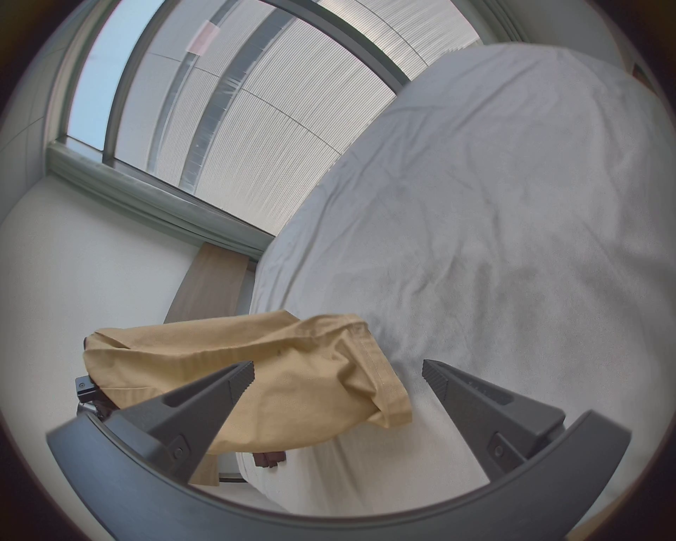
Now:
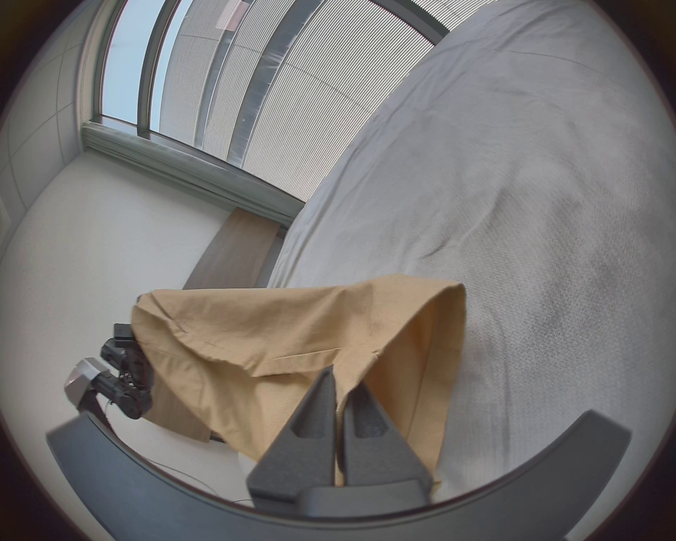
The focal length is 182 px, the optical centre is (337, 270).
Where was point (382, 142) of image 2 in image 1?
[360, 195]
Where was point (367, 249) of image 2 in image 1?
[370, 287]
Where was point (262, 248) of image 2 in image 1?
[235, 282]
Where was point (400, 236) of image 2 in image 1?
[395, 279]
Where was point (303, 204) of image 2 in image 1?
[272, 237]
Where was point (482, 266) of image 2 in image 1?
[446, 297]
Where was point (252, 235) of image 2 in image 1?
[223, 270]
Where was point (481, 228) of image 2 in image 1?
[444, 277]
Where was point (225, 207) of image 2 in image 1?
[192, 242]
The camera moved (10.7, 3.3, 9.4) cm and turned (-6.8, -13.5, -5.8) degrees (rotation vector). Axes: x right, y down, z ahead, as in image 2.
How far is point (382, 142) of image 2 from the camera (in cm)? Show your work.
Same point in image 1: (360, 195)
Lens distortion: too large to triangulate
Estimated depth ≈ 37.5 cm
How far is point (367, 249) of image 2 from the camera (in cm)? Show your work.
Same point in image 1: (370, 287)
Lens distortion: small
Corrected for the turn = (370, 287) rotated by (6.8, 13.5, 5.8) degrees = (416, 271)
Parallax in x = 416 - 367 = 49 px
Pixels from centre = 416 - 337 = 79 px
Depth = (focal length · move right - pixels from centre · move ahead) / parallax = (182 · 10.7 - 79 · 9.4) / 49 = (1947.4 - 742.6) / 49 = 1204.8 / 49 = 24.6 cm
